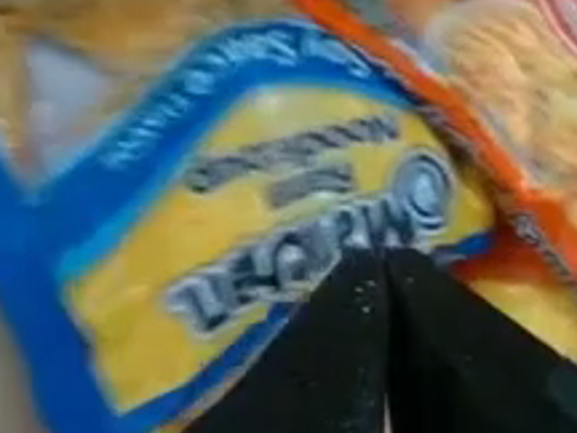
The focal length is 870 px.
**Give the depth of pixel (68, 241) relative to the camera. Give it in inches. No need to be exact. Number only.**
7

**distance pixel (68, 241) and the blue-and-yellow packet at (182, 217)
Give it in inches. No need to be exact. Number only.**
1

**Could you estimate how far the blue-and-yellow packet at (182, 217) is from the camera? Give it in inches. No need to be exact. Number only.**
8

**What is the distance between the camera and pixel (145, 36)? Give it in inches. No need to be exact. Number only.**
8

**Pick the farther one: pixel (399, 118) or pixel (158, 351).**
pixel (399, 118)

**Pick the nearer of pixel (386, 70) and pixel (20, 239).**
pixel (20, 239)

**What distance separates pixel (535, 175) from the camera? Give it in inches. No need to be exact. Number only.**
9

